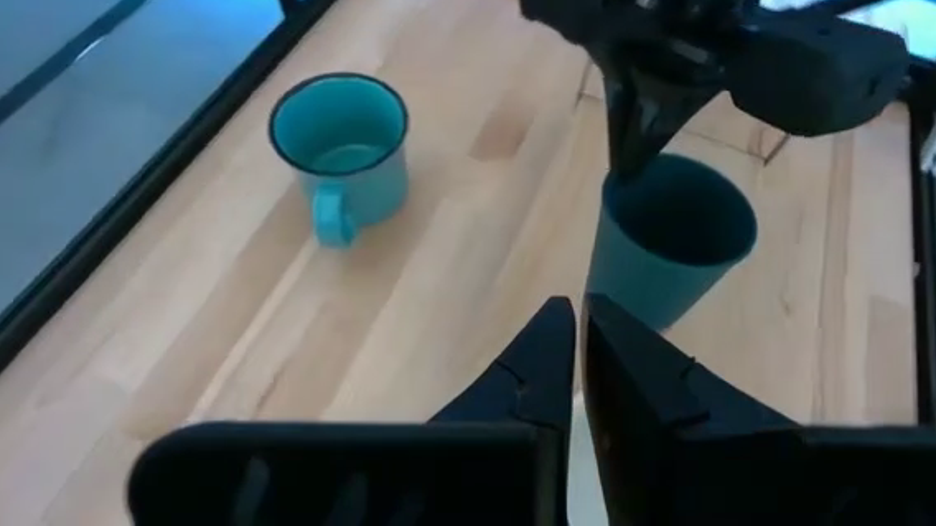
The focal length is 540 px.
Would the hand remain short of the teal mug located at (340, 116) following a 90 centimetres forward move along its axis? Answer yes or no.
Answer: no
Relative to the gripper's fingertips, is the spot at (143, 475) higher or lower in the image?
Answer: The spot at (143, 475) is lower in the image.
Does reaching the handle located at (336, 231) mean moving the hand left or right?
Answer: Left, judging by the image.
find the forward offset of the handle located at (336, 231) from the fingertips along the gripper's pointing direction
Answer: I'd say 31.4 centimetres.
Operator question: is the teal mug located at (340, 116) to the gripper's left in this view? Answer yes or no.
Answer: yes
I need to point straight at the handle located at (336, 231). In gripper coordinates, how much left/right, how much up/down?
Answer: Shift 16.0 centimetres to the left and 9.1 centimetres down.
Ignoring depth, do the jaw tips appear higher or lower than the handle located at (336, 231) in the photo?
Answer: In the photo, the jaw tips appear lower than the handle located at (336, 231).
